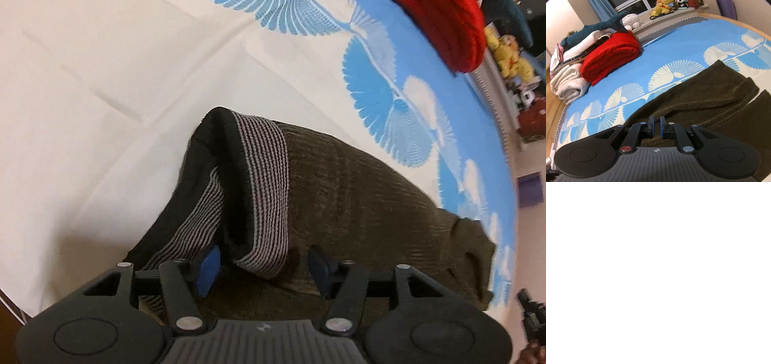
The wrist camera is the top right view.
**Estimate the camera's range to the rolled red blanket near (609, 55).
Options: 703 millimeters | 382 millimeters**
703 millimeters

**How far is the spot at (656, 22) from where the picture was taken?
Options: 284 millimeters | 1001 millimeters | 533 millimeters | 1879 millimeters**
1001 millimeters

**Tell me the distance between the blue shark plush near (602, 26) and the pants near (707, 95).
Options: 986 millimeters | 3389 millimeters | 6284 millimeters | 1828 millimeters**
986 millimeters

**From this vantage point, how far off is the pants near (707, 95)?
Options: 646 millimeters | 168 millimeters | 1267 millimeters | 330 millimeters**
330 millimeters

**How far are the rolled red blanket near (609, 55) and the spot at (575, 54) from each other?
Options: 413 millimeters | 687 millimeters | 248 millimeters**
413 millimeters

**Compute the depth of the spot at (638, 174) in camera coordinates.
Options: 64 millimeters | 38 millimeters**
38 millimeters

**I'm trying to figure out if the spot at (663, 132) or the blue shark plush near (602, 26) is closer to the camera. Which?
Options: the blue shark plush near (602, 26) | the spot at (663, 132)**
the spot at (663, 132)

